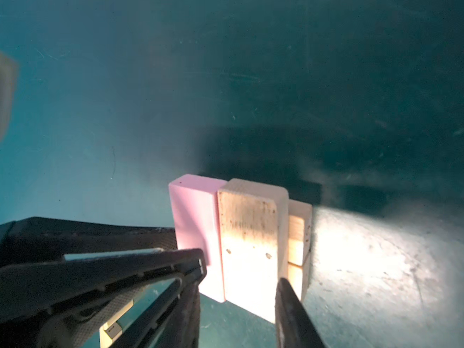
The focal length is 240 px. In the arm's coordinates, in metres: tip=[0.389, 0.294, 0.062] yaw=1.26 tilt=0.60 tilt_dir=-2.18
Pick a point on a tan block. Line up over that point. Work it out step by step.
Tan block: at (253, 204)
Spot straight below the gripper: (249, 267)
Offset right in the picture ≈ 0.002 m
Offset up in the picture ≈ 0.031 m
Picture right, in the arm's axes = (cos(yaw), sin(yaw)) = (cos(1.26), sin(1.26)) = (0.306, 0.952)
Picture up, in the arm's axes = (-sin(yaw), cos(yaw)) = (-0.952, 0.306)
Move = offset right × picture right + offset up × picture up = 0.002 × (0.306, 0.952) + 0.031 × (-0.952, 0.306) = (-0.029, 0.011) m
Goal = tip + move = (0.389, 0.294) + (-0.029, 0.011) = (0.360, 0.305) m
Distance to move = √((-0.029)² + 0.011²) = 0.031 m
Lined up before the move (within 0.02 m)? 0.031 ≥ 0.02, so no
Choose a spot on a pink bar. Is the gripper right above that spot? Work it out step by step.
Pink bar: at (192, 189)
Spot straight below the gripper: (249, 267)
Offset right in the picture ≈ -0.032 m
Offset up in the picture ≈ 0.030 m
Picture right, in the arm's axes = (cos(yaw), sin(yaw)) = (cos(1.26), sin(1.26)) = (0.306, 0.952)
Picture up, in the arm's axes = (-sin(yaw), cos(yaw)) = (-0.952, 0.306)
Move = offset right × picture right + offset up × picture up = -0.032 × (0.306, 0.952) + 0.030 × (-0.952, 0.306) = (-0.038, -0.021) m
Goal = tip + move = (0.389, 0.294) + (-0.038, -0.021) = (0.351, 0.273) m
Distance to move = √((-0.038)² + (-0.021)²) = 0.043 m
Lined up (within 0.02 m)? 0.043 ≥ 0.02, so no
